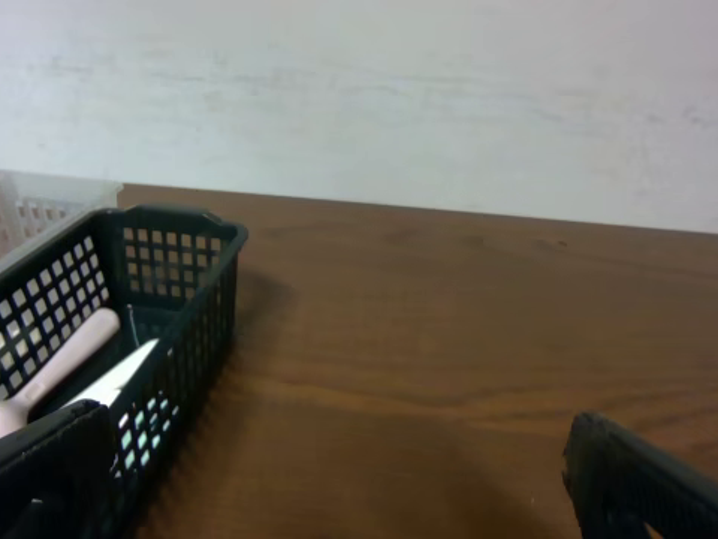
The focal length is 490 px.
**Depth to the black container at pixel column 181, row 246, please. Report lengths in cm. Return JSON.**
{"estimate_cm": 36.6}

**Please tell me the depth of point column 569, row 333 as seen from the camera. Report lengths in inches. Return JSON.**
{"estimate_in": 16.2}

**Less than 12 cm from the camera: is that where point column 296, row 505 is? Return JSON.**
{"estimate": false}

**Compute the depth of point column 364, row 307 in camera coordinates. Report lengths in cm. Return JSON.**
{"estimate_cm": 42.4}

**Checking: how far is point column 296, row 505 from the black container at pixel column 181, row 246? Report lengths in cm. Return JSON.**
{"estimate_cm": 20.6}

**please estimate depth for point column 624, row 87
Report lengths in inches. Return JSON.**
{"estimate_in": 20.2}

